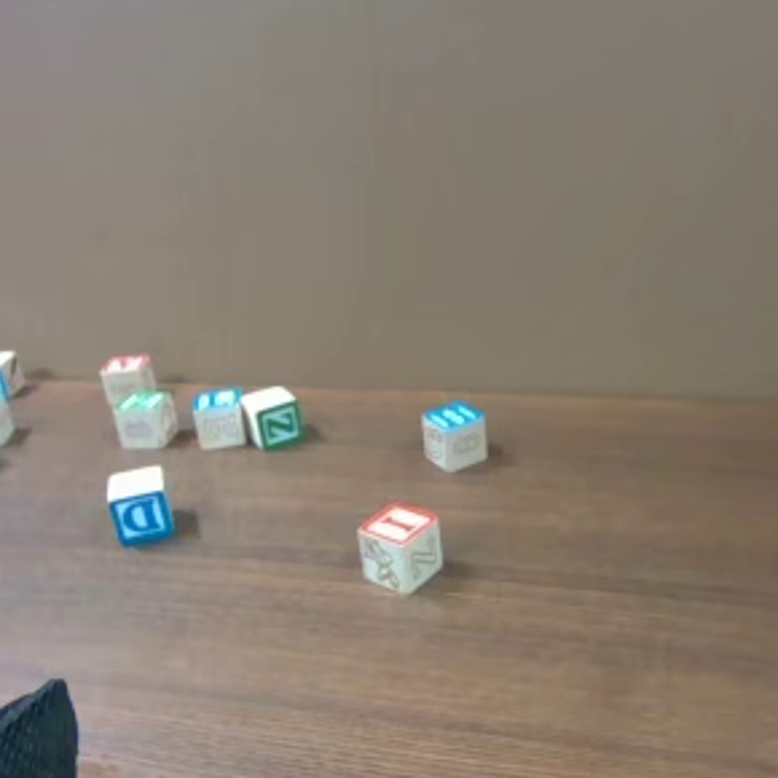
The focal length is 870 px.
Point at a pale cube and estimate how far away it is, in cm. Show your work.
Position in the image: (401, 532)
Edge pixels: (399, 505), (399, 591)
Apparent size = 591 - 505 = 86 px
Real size ≈ 4.1 cm
Depth = focal length × real size / apparent size = 870 × 4.1 / 86 = 41.5 cm
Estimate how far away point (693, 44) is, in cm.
51.6
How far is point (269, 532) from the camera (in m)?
0.483
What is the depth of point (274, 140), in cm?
59.6
